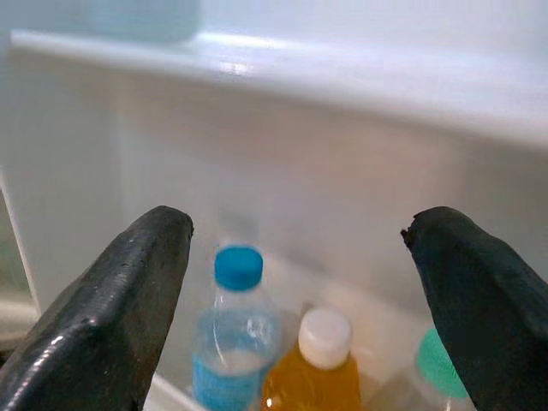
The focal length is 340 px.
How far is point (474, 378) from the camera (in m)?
0.07
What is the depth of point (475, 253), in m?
0.07
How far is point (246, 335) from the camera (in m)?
0.20
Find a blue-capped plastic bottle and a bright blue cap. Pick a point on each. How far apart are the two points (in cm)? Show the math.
Blue-capped plastic bottle: pixel (238, 333), depth ≈ 20.3 cm
Bright blue cap: pixel (238, 265), depth ≈ 18.9 cm
Difference across the image ≈ 4.3 cm
Depth difference = 20.3 − 18.9 = 1.4 cm
Straight-line distance = √(difference across the image² + depth difference²) = √(4.3² + 1.4²) = 4.5 cm
